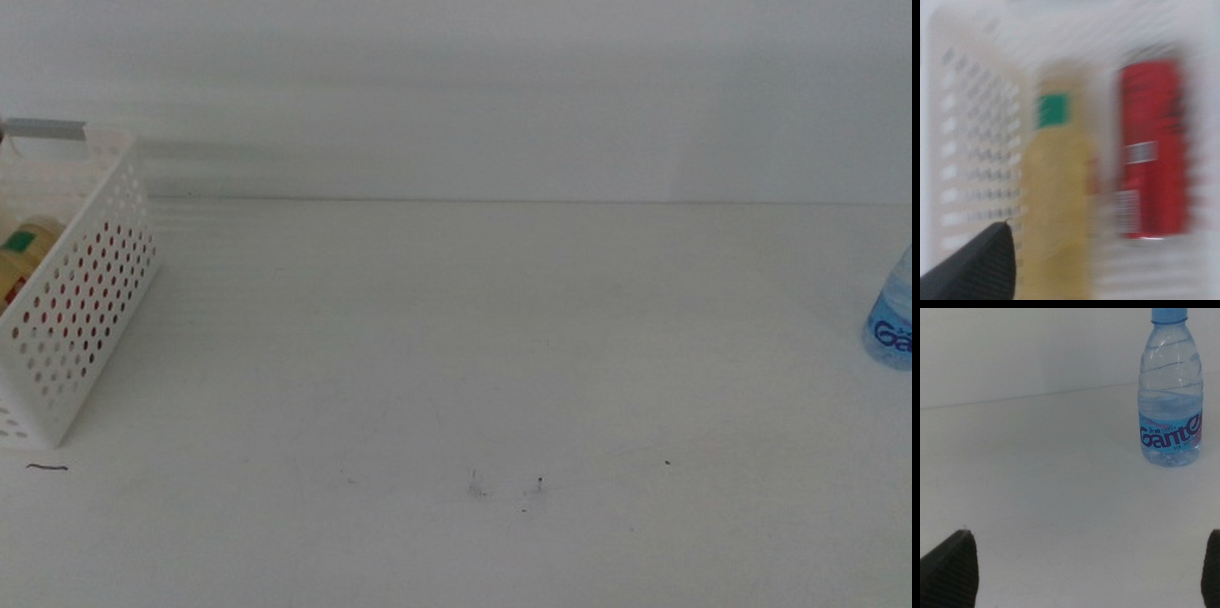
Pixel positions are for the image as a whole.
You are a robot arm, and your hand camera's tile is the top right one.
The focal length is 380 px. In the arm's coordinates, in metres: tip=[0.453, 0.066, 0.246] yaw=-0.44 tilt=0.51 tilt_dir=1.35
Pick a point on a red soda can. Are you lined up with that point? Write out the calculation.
Red soda can: pixel (1152, 150)
Spot straight below the gripper: (1154, 214)
Offset right in the picture ≈ 0.001 m
Offset up in the picture ≈ 0.049 m
Picture right, in the arm's axes = (cos(yaw), sin(yaw)) = (cos(-0.44), sin(-0.44)) = (0.905, -0.426)
Picture up, in the arm's axes = (-sin(yaw), cos(yaw)) = (0.426, 0.905)
Move = offset right × picture right + offset up × picture up = 0.001 × (0.905, -0.426) + 0.049 × (0.426, 0.905) = (0.022, 0.044) m
Goal = tip + move = (0.453, 0.066) + (0.022, 0.044) = (0.475, 0.110) m
Distance to move = √(0.022² + 0.044²) = 0.049 m
Lined up (within 0.02 m)? 0.049 ≥ 0.02, so no
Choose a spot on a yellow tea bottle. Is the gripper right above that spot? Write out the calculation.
Yellow tea bottle: pixel (1054, 183)
Spot straight below the gripper: (1154, 214)
Offset right in the picture ≈ -0.081 m
Offset up in the picture ≈ 0.027 m
Picture right, in the arm's axes = (cos(yaw), sin(yaw)) = (cos(-0.44), sin(-0.44)) = (0.905, -0.426)
Picture up, in the arm's axes = (-sin(yaw), cos(yaw)) = (0.426, 0.905)
Move = offset right × picture right + offset up × picture up = -0.081 × (0.905, -0.426) + 0.027 × (0.426, 0.905) = (-0.062, 0.059) m
Goal = tip + move = (0.453, 0.066) + (-0.062, 0.059) = (0.391, 0.125) m
Distance to move = √((-0.062)² + 0.059²) = 0.086 m
Lined up (within 0.02 m)? 0.086 ≥ 0.02, so no
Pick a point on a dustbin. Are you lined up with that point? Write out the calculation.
Dustbin: pixel (974, 158)
Spot straight below the gripper: (1154, 214)
Offset right in the picture ≈ -0.134 m
Offset up in the picture ≈ 0.047 m
Picture right, in the arm's axes = (cos(yaw), sin(yaw)) = (cos(-0.44), sin(-0.44)) = (0.905, -0.426)
Picture up, in the arm's axes = (-sin(yaw), cos(yaw)) = (0.426, 0.905)
Move = offset right × picture right + offset up × picture up = -0.134 × (0.905, -0.426) + 0.047 × (0.426, 0.905) = (-0.101, 0.100) m
Goal = tip + move = (0.453, 0.066) + (-0.101, 0.100) = (0.352, 0.166) m
Distance to move = √((-0.101)² + 0.100²) = 0.142 m
Lined up (within 0.02 m)? 0.142 ≥ 0.02, so no
